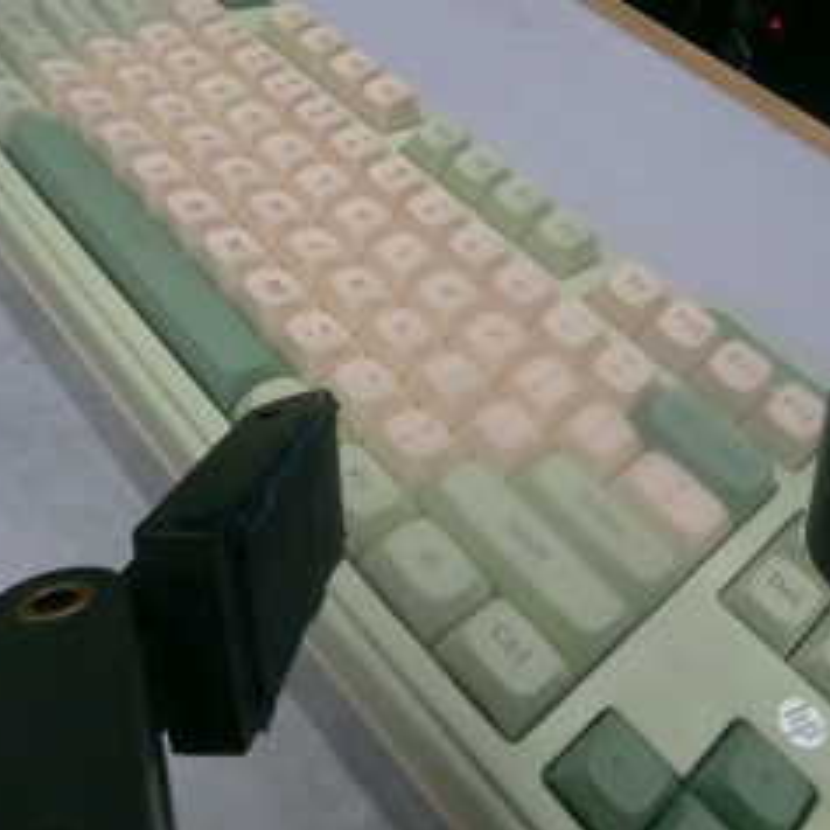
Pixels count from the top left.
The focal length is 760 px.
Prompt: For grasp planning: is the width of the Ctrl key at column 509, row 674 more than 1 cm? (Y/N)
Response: Y

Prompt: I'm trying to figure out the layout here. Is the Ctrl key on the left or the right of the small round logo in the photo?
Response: left

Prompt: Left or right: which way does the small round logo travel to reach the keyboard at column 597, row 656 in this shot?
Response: left

